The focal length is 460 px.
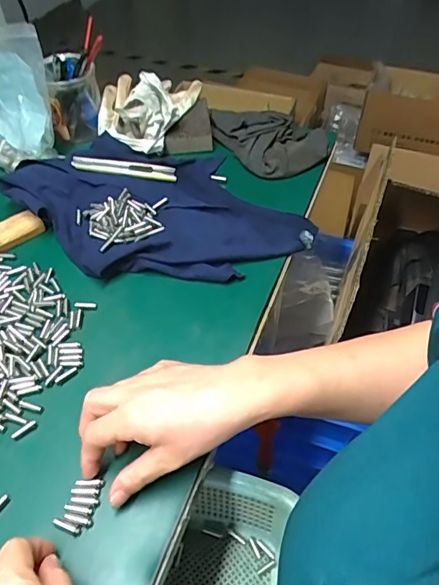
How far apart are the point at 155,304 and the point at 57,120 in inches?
12.85

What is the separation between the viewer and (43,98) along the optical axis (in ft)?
1.915

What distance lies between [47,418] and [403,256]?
24.67 inches

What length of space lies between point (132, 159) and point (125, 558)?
1.446 feet

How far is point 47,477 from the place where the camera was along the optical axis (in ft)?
1.194

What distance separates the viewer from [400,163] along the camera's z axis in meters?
0.959

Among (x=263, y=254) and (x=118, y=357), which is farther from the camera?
(x=263, y=254)

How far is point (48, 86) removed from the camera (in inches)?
23.65

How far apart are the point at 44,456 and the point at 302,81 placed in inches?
51.52

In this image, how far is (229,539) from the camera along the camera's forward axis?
0.460m

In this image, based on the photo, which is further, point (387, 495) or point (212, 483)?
point (212, 483)

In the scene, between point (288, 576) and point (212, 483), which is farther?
point (212, 483)

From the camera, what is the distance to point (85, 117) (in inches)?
25.76

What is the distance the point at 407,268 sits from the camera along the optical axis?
0.791 metres

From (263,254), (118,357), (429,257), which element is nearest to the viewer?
(118,357)

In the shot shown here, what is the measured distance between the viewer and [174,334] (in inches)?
17.86

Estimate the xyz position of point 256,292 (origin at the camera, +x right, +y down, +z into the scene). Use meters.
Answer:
(0.039, 0.000, 0.485)

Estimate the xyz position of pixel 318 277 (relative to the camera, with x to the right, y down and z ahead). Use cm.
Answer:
(17.1, -2.6, 80.2)

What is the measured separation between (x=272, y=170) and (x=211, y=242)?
157 mm

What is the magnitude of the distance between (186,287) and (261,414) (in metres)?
0.194

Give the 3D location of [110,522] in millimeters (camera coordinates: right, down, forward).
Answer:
(-80, 170, 343)

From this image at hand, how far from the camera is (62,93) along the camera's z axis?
0.608 meters

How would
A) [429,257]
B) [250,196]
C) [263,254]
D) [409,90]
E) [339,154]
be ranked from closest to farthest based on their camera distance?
[263,254] → [250,196] → [429,257] → [409,90] → [339,154]
